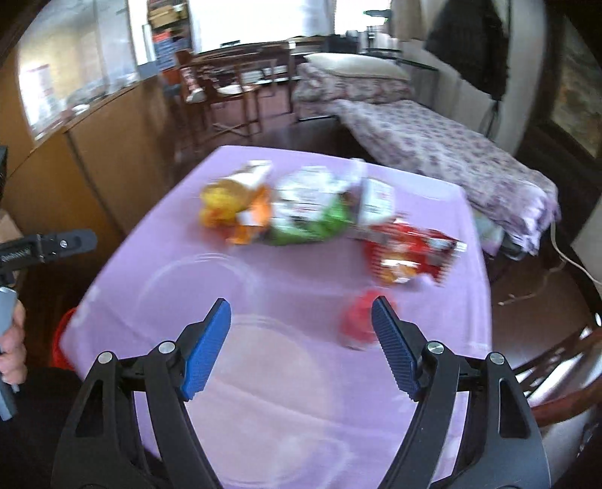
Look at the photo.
The camera sees the spot at pixel (212,73) at a depth of 980 mm.
Relative to the camera, the spot at pixel (168,374) sits at a depth of 56 mm.
The distance from the spot at pixel (457,70) to the table at (433,320) is 1328 mm.
